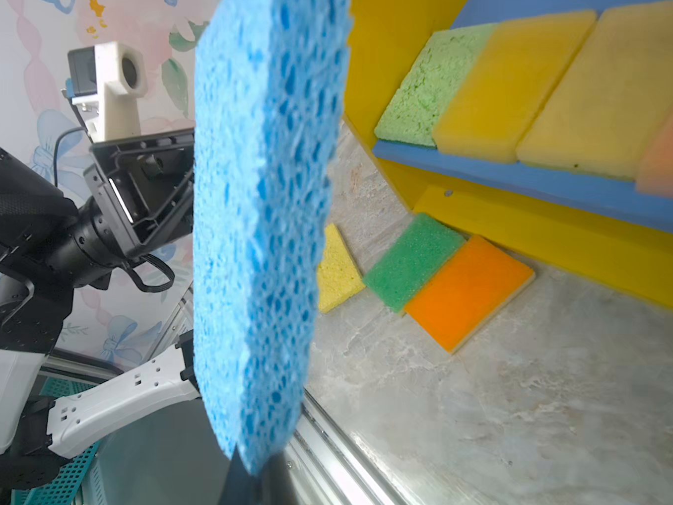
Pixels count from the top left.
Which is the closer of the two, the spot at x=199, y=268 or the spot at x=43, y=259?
spot at x=199, y=268
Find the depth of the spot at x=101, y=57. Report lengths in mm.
209
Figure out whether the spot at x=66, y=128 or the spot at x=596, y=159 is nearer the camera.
spot at x=596, y=159
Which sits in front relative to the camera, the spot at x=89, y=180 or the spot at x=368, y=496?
spot at x=89, y=180
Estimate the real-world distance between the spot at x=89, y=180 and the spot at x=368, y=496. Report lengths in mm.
413
